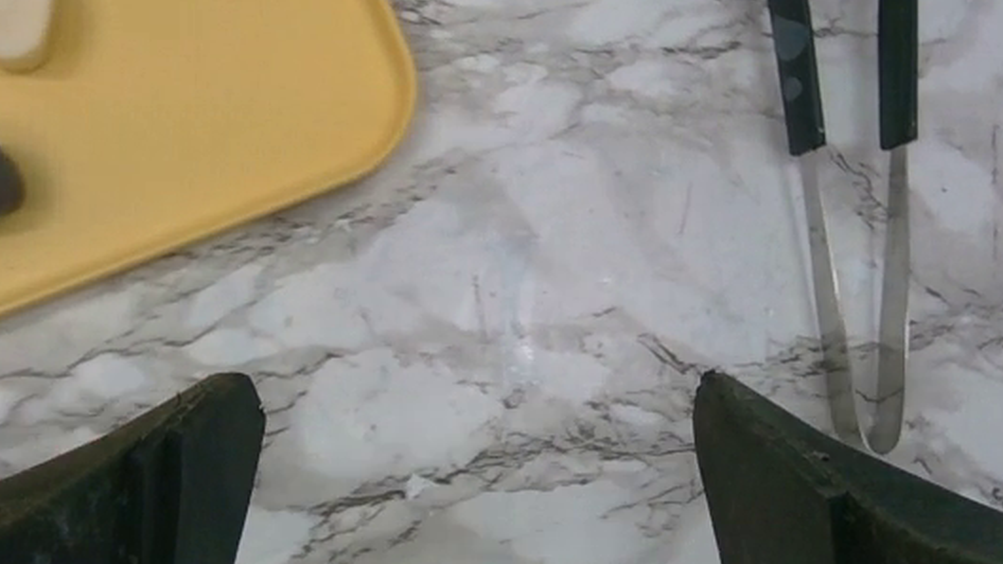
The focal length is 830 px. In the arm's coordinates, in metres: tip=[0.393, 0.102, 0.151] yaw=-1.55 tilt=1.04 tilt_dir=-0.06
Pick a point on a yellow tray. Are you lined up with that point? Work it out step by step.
Yellow tray: at (216, 101)
Spot straight below the gripper: (437, 407)
Error right in the image ≈ -0.075 m
Error up in the image ≈ 0.103 m
Image right, in the arm's axes = (cos(yaw), sin(yaw)) = (cos(-1.55), sin(-1.55)) = (0.021, -1.000)
Image up, in the arm's axes = (-sin(yaw), cos(yaw)) = (1.000, 0.021)
Move = error right · image right + error up · image up = -0.075 · (0.021, -1.000) + 0.103 · (1.000, 0.021) = (0.101, 0.077) m
Target = tip + move = (0.393, 0.102) + (0.101, 0.077) = (0.494, 0.179) m
Distance to move = √(0.101² + 0.077²) = 0.127 m
Lined up (within 0.02 m)? 0.127 ≥ 0.02, so no
